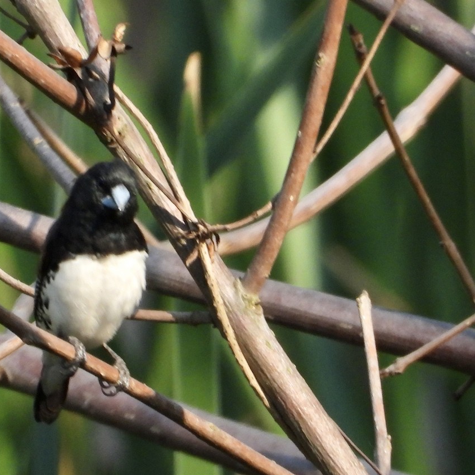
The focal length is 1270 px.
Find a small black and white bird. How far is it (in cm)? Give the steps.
Pixel: (89, 276)
Opposite edges: (50, 421), (117, 161)
Span in pixels = √((117 - 50)² + (421 - 161)²) = 268 px
Physical span ≈ 9.8 cm
Depth = focal length × physical span / span in pixels = 1270 × 9.8 / 268 = 46.4 cm
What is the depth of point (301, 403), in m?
0.356
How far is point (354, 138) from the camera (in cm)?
53.2
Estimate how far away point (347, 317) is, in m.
0.429
